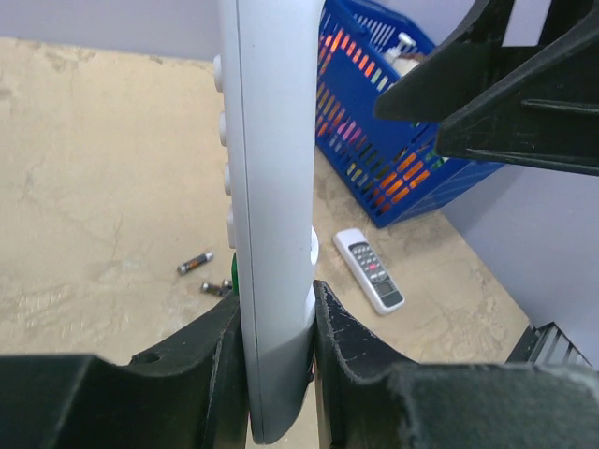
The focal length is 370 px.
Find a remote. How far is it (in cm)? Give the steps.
Pixel: (375, 281)
Edges: (343, 231), (394, 310)
Apparent size = √((394 - 343)² + (310 - 231)²) = 94 px
Physical size ≈ 13.2 cm
Distance from the camera = focal length · physical size / apparent size = 370 · 13.2 / 94 = 52.0 cm
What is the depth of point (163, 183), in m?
0.443
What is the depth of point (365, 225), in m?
0.602
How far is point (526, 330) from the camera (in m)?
0.669
